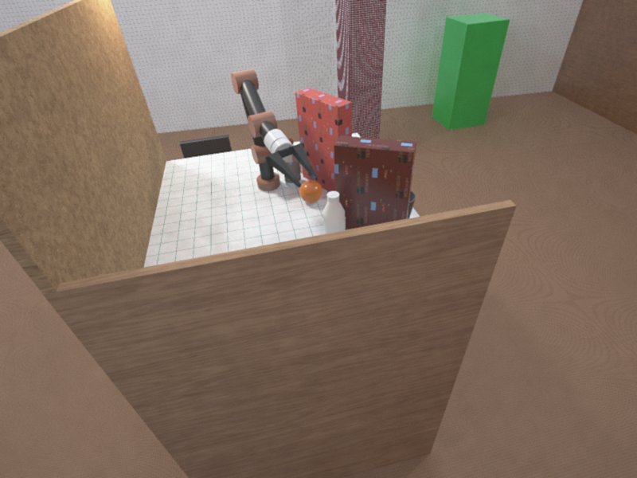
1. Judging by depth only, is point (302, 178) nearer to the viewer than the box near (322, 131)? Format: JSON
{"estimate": false}
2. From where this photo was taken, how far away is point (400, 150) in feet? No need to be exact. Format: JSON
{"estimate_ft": 3}
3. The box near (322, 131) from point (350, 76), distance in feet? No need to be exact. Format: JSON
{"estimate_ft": 6}
